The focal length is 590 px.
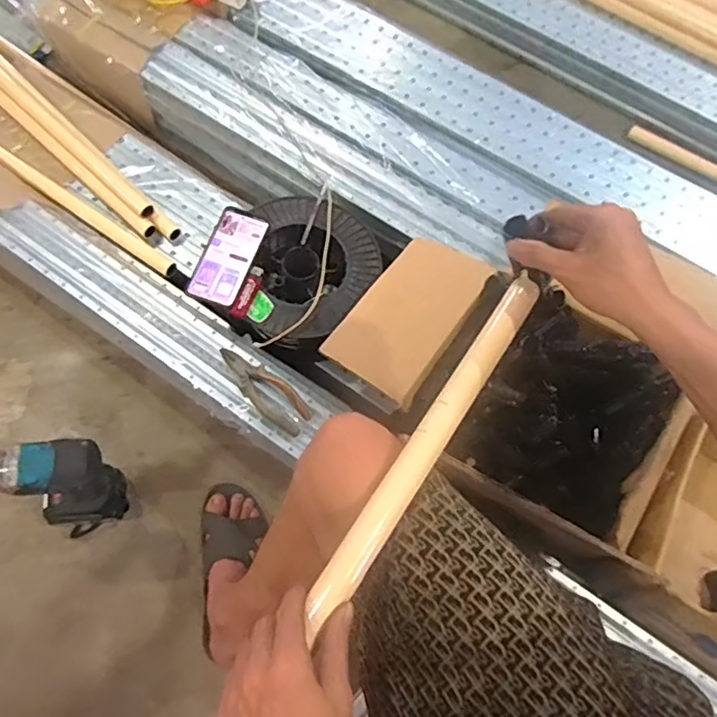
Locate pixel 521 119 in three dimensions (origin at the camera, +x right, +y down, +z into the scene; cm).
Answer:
(31.4, -46.3, 116.0)

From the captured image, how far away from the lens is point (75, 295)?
870mm

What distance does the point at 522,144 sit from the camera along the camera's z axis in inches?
44.95

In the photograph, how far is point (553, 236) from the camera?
53.0 cm

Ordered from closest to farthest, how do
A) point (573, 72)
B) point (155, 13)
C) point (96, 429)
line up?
1. point (96, 429)
2. point (155, 13)
3. point (573, 72)

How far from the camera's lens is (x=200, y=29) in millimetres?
1159

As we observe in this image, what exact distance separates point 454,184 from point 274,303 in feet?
1.462

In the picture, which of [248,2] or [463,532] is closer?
[463,532]

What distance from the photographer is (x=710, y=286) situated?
2.789 feet

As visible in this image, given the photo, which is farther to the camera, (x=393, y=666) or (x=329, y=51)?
(x=329, y=51)

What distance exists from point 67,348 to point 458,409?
2.538 feet

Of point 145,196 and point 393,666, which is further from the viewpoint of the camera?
point 145,196

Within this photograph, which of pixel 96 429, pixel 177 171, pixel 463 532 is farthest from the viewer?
pixel 177 171

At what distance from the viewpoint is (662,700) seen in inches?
17.91

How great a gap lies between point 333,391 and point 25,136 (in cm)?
71.9

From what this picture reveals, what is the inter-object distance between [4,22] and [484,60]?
3.402ft

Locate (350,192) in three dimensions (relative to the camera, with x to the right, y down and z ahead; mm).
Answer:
(-16, -274, 975)

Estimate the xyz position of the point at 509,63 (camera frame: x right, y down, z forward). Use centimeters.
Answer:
(33.7, -66.4, 134.4)

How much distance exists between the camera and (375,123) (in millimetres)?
1127

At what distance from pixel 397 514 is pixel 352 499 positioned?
0.047m

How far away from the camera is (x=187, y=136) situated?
109.6 cm

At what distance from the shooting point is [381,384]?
787 millimetres

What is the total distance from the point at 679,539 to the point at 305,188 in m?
0.800
